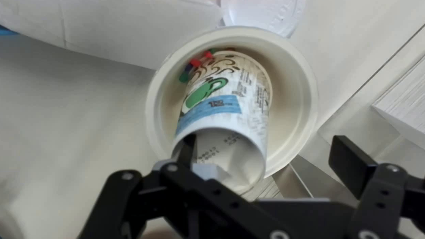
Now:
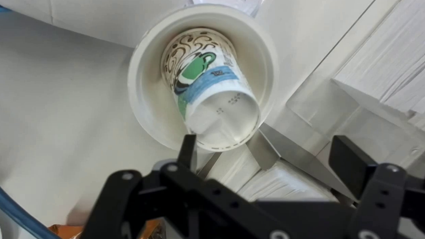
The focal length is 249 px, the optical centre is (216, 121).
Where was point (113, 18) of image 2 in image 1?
[134, 41]
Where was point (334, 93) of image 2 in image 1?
[373, 121]
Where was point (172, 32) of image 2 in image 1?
[199, 54]
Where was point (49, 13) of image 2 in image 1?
[61, 37]
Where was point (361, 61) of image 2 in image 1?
[409, 89]
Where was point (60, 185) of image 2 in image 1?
[69, 208]
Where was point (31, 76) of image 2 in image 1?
[43, 96]
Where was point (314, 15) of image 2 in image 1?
[357, 36]
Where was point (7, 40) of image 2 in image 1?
[19, 58]
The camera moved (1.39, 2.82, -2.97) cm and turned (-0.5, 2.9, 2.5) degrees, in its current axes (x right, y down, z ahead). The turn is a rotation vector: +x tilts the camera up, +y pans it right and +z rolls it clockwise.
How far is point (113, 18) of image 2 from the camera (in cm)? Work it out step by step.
Same point in image 1: (134, 41)
Lens distortion: small
Without the rotation = (134, 41) rotated by (0.5, -2.9, -2.5) degrees = (116, 41)
Shift in y = 41 - 18 = 23 px
Pixels from centre = 41 - 121 = -80 px
Depth = (focal length × move down - pixels from centre × move ahead) / shift = (249 × 2.82 - (-80) × (-2.97)) / 23 = (702.18 - 237.6) / 23 = 464.58 / 23 = 20.2 cm
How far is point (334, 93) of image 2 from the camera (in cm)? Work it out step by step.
Same point in image 1: (373, 121)
Lens distortion: small
Without the rotation = (373, 121) rotated by (0.5, -2.9, -2.5) degrees = (356, 112)
Shift in x = 356 - 334 = 22 px
Pixels from centre = 356 - 216 = 140 px
Depth = (focal length × move right - pixels from centre × move ahead) / shift = (249 × 1.39 - 140 × (-2.97)) / 22 = (346.11 - (-415.8)) / 22 = 761.91 / 22 = 34.6 cm
